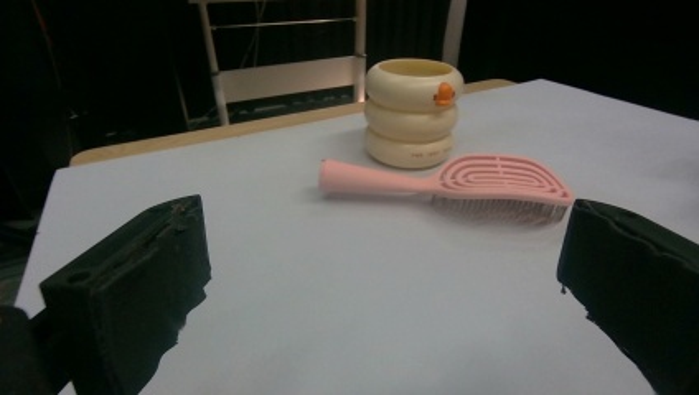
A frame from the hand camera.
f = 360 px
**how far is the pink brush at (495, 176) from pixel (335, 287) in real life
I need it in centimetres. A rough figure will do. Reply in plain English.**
They're about 18 centimeters apart.

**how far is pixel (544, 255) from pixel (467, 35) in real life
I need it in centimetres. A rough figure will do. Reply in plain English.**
They're about 162 centimeters apart.

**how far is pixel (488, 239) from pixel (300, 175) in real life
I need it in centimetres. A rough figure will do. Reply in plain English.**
They're about 20 centimeters apart.

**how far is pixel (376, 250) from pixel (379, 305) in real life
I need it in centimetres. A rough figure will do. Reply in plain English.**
They're about 5 centimeters apart.

